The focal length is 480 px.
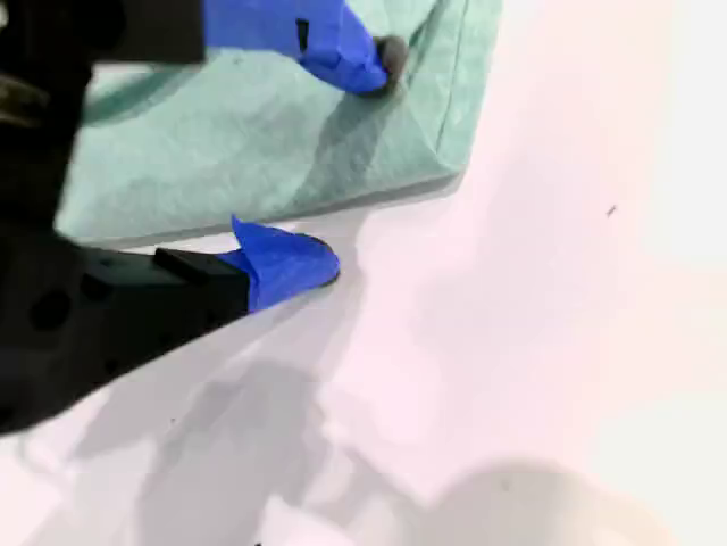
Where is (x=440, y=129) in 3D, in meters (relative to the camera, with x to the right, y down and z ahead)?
(0.016, -0.046, 0.152)

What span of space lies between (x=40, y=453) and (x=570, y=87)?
0.713 feet

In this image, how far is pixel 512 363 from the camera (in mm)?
131

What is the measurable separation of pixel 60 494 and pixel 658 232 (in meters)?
0.204

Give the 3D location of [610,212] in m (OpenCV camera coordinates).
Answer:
(0.061, -0.015, 0.135)

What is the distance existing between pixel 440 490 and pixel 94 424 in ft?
0.389

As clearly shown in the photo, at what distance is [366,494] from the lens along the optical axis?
132 millimetres

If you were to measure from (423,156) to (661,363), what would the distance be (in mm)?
89

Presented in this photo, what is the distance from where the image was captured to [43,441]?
0.172 metres

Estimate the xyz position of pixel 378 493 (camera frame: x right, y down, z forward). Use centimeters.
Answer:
(-0.3, 6.7, 13.2)

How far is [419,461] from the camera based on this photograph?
0.131 metres

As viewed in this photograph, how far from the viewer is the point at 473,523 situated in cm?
12.2

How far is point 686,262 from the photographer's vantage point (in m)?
0.125

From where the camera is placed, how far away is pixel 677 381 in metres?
0.118

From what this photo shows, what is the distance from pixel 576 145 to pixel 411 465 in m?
0.109

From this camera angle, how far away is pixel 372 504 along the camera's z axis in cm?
13.1

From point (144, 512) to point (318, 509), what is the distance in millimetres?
58

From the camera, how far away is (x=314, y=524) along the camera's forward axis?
134mm
